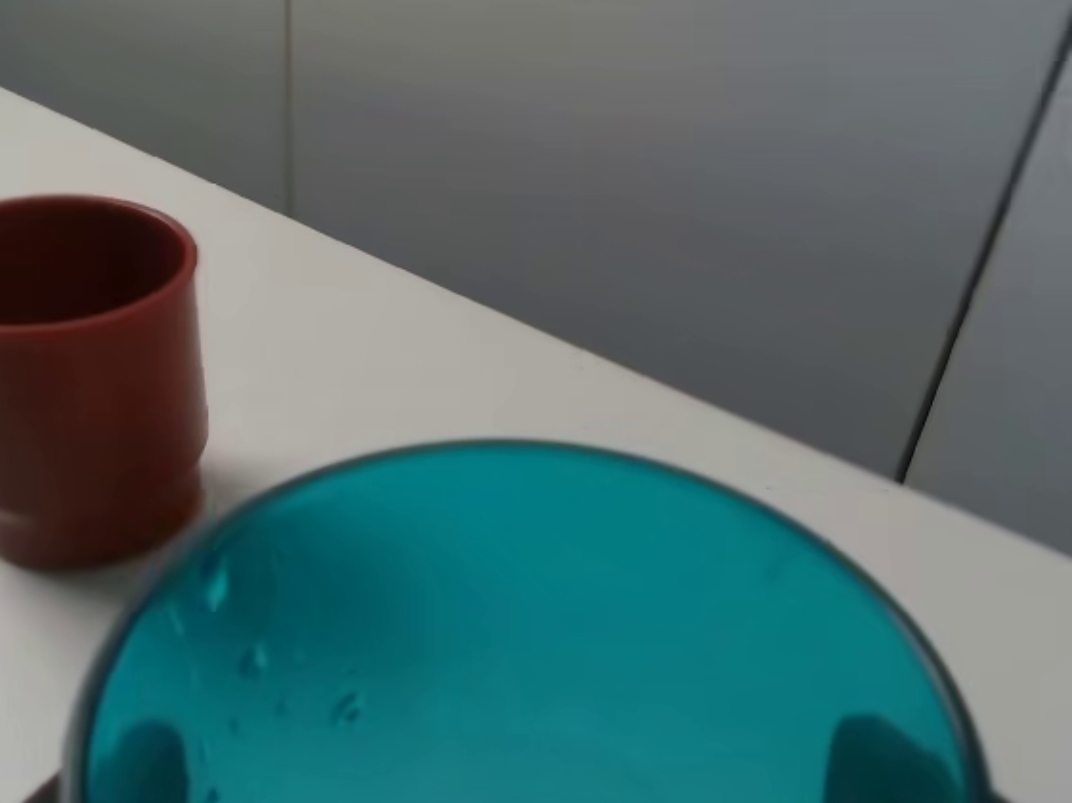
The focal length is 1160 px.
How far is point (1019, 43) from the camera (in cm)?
44.3
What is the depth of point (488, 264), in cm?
64.4
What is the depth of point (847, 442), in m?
0.558
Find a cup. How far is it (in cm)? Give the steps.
Location: (60, 488)
Edges: (34, 197), (57, 567)
Size in pixels = sqrt((57 - 34)^2 + (567 - 197)^2) = 371 px
Actual size ≈ 11.1 cm
Depth = focal length * actual size / size in pixels = 1160 * 11.1 / 371 = 34.7 cm
